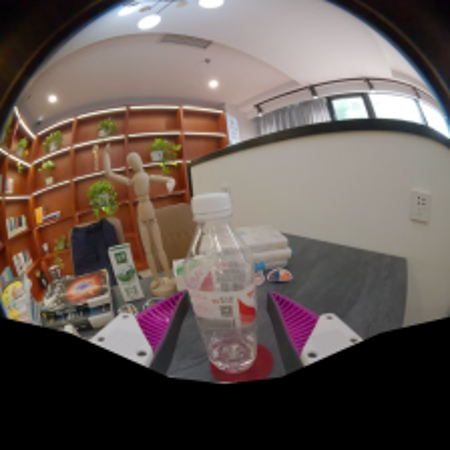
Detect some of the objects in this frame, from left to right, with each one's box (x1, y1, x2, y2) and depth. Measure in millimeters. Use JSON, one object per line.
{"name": "green potted plant", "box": [88, 181, 119, 219], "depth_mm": 1696}
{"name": "green potted plant", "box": [96, 119, 117, 137], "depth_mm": 1557}
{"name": "wooden mannequin figure", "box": [104, 145, 177, 297], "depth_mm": 357}
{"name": "green and white carton", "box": [108, 243, 145, 301], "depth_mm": 326}
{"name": "green potted plant", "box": [151, 139, 181, 175], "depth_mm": 2036}
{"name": "brown office chair", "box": [155, 203, 195, 267], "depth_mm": 1067}
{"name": "clear plastic bottle", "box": [183, 193, 257, 374], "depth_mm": 132}
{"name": "red round coaster", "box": [211, 344, 273, 382], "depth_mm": 174}
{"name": "book", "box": [237, 225, 289, 253], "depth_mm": 468}
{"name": "book", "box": [253, 247, 291, 263], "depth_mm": 433}

